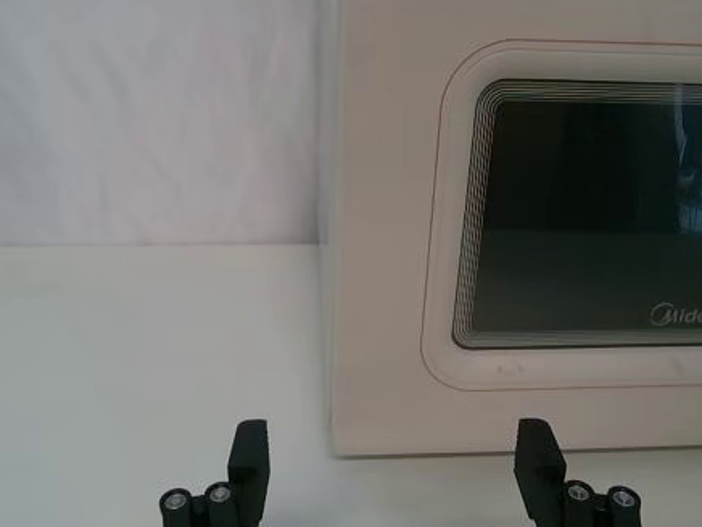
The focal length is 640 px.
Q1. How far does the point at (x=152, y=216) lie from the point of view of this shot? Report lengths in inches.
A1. 22.3 inches.

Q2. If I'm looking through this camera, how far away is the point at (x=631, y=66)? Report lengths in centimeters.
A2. 23.9 centimeters.

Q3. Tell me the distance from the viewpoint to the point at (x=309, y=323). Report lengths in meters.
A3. 0.466 meters.

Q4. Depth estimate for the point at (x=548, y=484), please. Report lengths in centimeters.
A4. 16.2 centimeters.

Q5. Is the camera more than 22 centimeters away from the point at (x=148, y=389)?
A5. Yes.

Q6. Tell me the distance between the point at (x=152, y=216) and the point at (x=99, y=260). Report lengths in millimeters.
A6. 58 millimeters.

